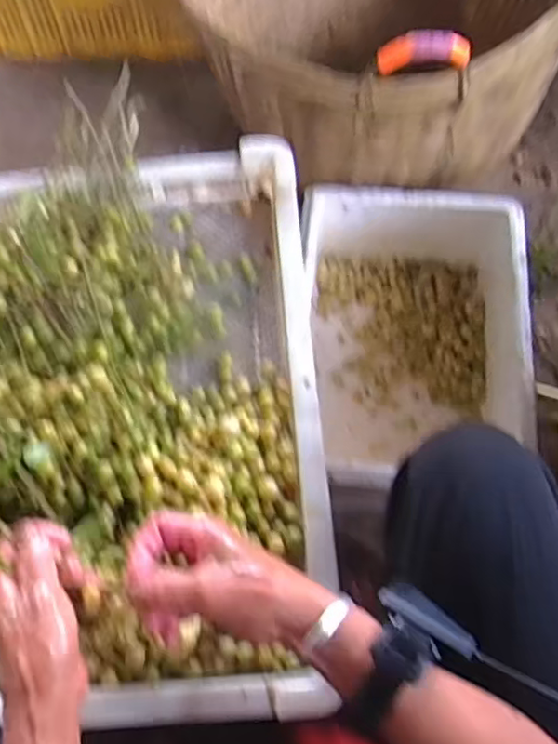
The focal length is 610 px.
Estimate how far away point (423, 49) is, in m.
0.67
